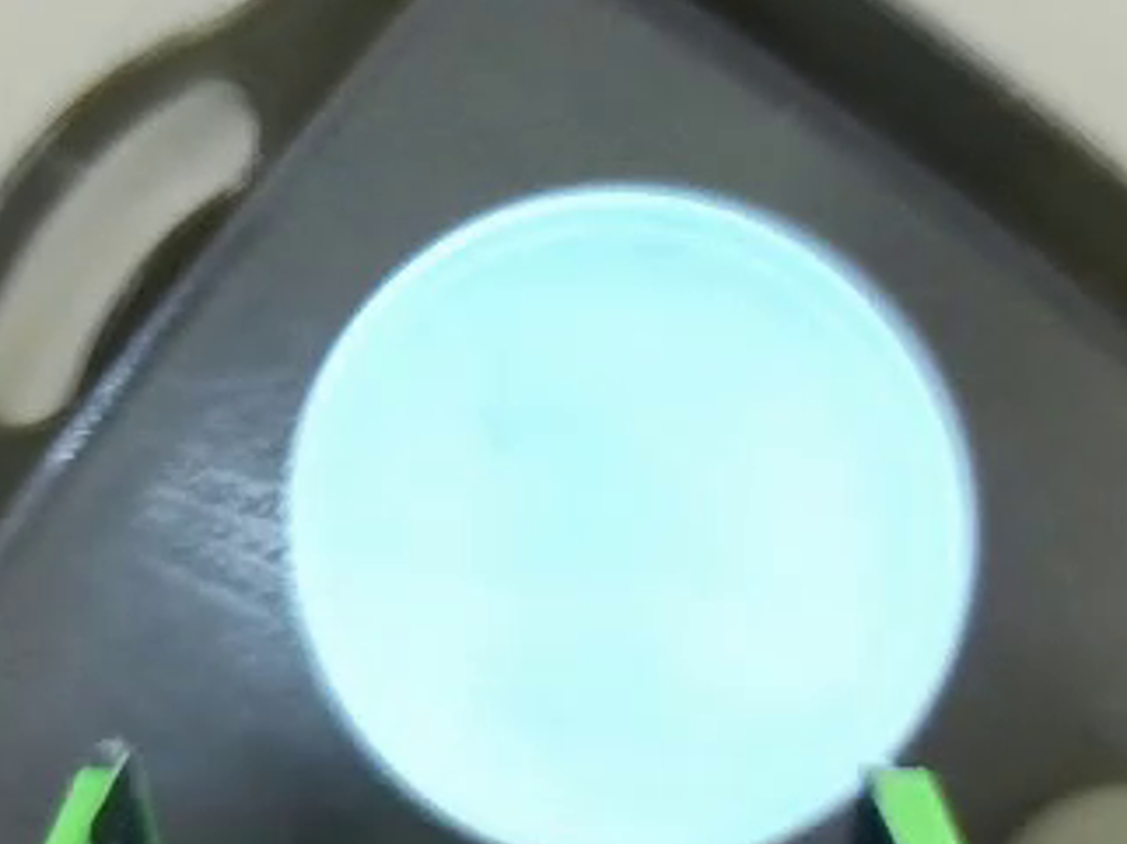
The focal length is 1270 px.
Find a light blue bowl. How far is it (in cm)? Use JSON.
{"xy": [631, 513], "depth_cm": 20.7}
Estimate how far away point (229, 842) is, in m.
0.241
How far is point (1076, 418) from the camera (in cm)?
26.8
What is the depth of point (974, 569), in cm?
26.0
